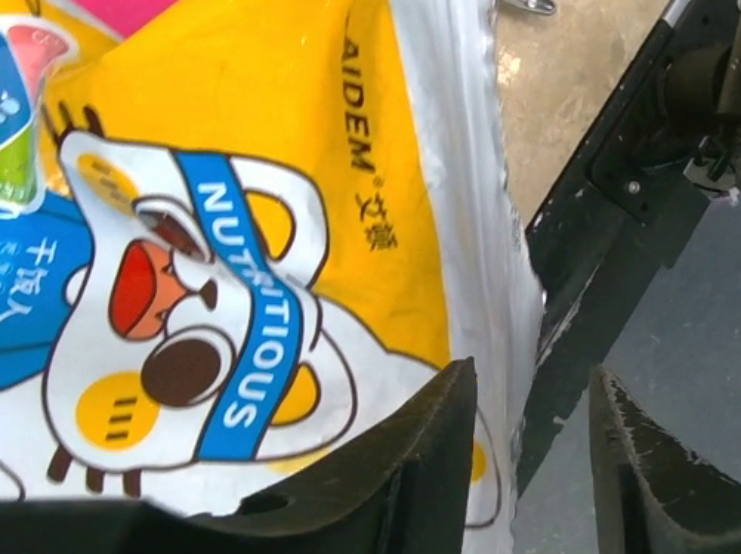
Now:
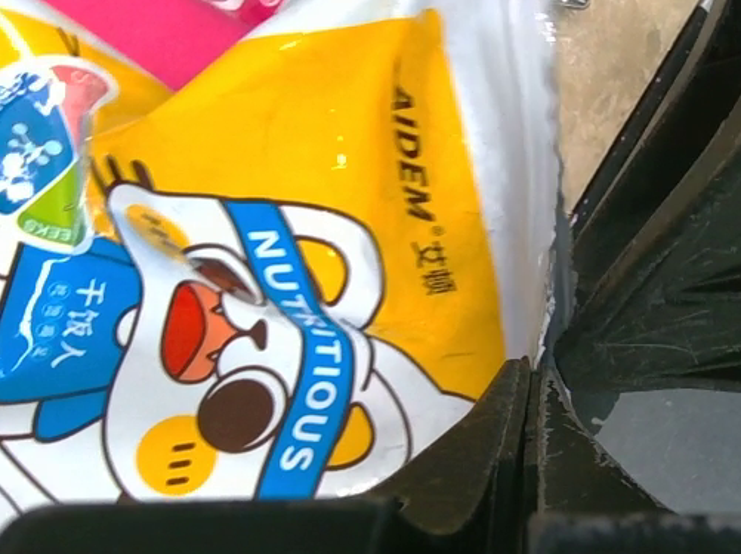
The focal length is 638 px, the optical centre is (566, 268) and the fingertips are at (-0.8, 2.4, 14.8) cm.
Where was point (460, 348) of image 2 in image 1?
[404, 306]
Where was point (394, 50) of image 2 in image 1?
[344, 4]
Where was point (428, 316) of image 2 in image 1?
[372, 272]
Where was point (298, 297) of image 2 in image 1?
[244, 252]
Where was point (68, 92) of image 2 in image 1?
[28, 52]
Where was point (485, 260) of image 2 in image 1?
[426, 214]
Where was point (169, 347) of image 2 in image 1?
[117, 306]
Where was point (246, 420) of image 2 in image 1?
[190, 377]
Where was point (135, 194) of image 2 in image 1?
[86, 142]
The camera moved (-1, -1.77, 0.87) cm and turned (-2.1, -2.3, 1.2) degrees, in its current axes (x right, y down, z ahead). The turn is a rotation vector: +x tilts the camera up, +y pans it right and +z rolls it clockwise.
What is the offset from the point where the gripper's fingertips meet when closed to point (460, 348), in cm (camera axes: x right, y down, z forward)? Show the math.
In image 1: (404, 306)
Lens distortion: small
Without the rotation = (404, 306) rotated by (2.1, 2.3, -1.2) degrees = (432, 285)
Shift in y = 285 - 348 = -63 px
Pixels from centre = 285 - 268 = 17 px
Depth = (focal length * move down - pixels from centre * move ahead) / shift = (638 * (-1.77) - 17 * 0.87) / (-63) = (-1129.26 - 14.79) / (-63) = -1144.05 / (-63) = 18.2 cm
Right of the camera = (x - centre x) * depth / focal length = (460 - 566) * 18.2 / 638 = -3.0 cm
Down from the camera = (y - centre y) * depth / focal length = (348 - 268) * 18.2 / 638 = 2.3 cm
From the fingertips = (right, down, depth) - fingertips = (-3.0, 2.3, 18.2) - (-0.8, 2.4, 14.8) = (-2.2, -0.1, 3.4) cm
Would the fingertips close on that exact spot? no
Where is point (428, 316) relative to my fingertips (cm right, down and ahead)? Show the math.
In image 1: (372, 272)
Lens distortion: small
Without the rotation = (372, 272) rotated by (2.1, 2.3, -1.2) degrees = (399, 252)
Shift in y = 252 - 316 = -64 px
Pixels from centre = 252 - 268 = -16 px
Depth = (focal length * move down - pixels from centre * move ahead) / shift = (638 * (-1.77) - (-16) * 0.87) / (-64) = (-1129.26 - (-13.92)) / (-64) = -1115.34 / (-64) = 17.4 cm
Right of the camera = (x - centre x) * depth / focal length = (428 - 566) * 17.4 / 638 = -3.8 cm
Down from the camera = (y - centre y) * depth / focal length = (316 - 268) * 17.4 / 638 = 1.3 cm
From the fingertips = (right, down, depth) - fingertips = (-3.8, 1.3, 17.4) - (-0.8, 2.4, 14.8) = (-3.0, -1.1, 2.6) cm
Would the fingertips close on that exact spot? no
